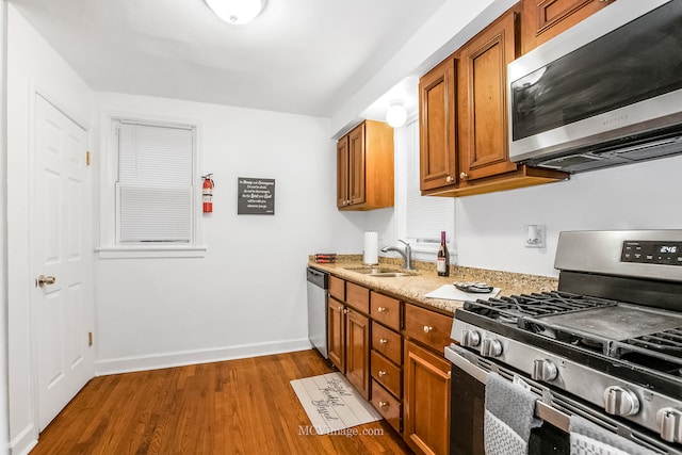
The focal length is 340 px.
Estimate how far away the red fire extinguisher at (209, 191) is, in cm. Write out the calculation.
Opposite edges: (208, 174), (208, 214)
Physical span ≈ 37.7 cm
Apparent span = 214 - 174 = 40 px
Depth = focal length × physical span / apparent span = 340 × 37.7 / 40 = 320.5 cm
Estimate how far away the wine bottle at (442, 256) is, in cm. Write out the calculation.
Opposite edges: (443, 230), (443, 276)
Physical span ≈ 31.5 cm
Apparent span = 276 - 230 = 46 px
Depth = focal length × physical span / apparent span = 340 × 31.5 / 46 = 232.8 cm
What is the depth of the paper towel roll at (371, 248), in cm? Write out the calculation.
Opposite edges: (371, 231), (371, 265)
Physical span ≈ 32.5 cm
Apparent span = 265 - 231 = 34 px
Depth = focal length × physical span / apparent span = 340 × 32.5 / 34 = 325.0 cm
